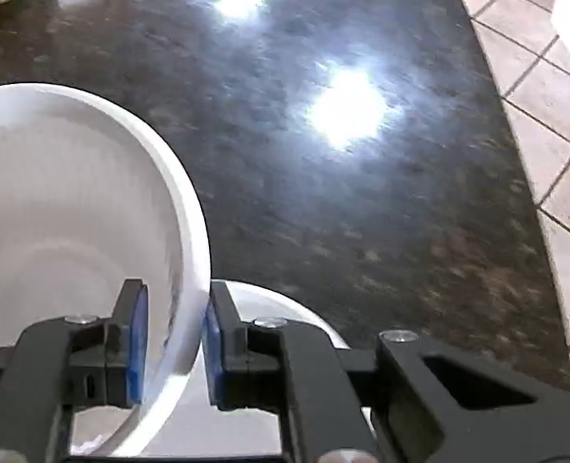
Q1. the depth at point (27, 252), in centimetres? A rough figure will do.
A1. 19 cm.

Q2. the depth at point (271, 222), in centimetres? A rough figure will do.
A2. 37 cm.

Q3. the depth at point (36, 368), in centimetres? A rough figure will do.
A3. 8 cm.

